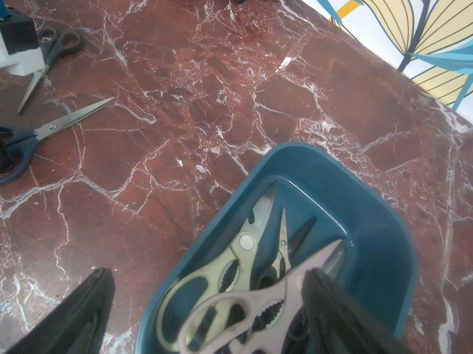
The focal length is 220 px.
Input: Please estimate how far the scissors at <58, 45> lies ahead of the gripper tips along its pointing axis. Reply in plain English.
Output: That'd be 28.1 cm.
Input: Move the jaws to point at the scissors at <58, 45>: how far each way? Reply in plain English.
Output: Move 21.2 cm to the left and 7.3 cm up to align with the scissors at <58, 45>.
